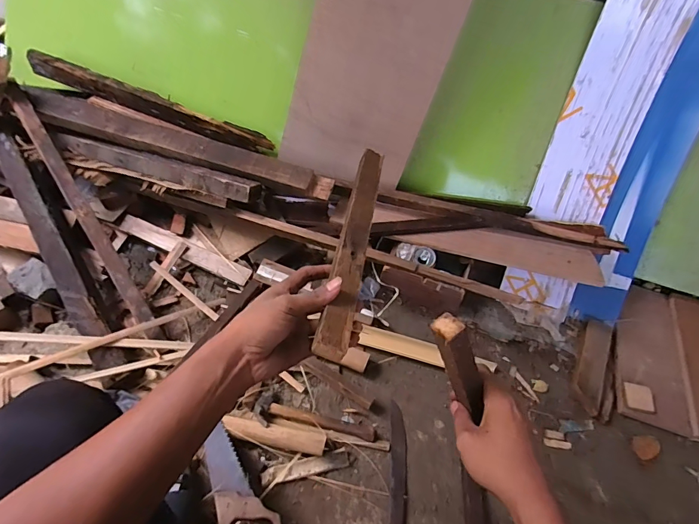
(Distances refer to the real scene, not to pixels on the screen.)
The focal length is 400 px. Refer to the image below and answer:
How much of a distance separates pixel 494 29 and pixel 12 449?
1.104 m

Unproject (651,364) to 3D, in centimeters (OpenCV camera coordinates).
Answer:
(71.4, 24.3, 94.2)

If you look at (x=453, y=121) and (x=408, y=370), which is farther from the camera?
(x=453, y=121)

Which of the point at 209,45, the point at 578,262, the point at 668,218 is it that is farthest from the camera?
the point at 209,45

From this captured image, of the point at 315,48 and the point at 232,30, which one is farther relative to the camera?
the point at 232,30

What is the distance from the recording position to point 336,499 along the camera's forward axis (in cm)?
77.2

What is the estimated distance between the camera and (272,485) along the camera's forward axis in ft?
2.529

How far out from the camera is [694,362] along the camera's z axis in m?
0.963

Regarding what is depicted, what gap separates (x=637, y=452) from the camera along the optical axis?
859mm

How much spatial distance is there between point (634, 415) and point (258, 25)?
1.334 m

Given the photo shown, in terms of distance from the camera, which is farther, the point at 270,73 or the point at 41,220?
the point at 270,73

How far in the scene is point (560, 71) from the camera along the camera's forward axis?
934mm

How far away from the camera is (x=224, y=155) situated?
97.2 centimetres

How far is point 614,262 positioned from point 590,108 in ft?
1.231

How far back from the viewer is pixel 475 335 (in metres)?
0.979

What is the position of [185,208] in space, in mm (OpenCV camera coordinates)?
(-429, -140, 1043)

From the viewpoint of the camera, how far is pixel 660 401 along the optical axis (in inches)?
35.03

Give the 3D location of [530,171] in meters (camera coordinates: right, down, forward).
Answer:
(0.458, -0.229, 1.010)

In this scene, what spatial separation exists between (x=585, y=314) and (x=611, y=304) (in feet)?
0.213

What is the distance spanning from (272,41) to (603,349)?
1.148 meters

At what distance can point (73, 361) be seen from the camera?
83.1 centimetres

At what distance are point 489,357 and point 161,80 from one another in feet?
3.894

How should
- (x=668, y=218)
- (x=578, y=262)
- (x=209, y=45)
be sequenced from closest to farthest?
(x=578, y=262)
(x=668, y=218)
(x=209, y=45)
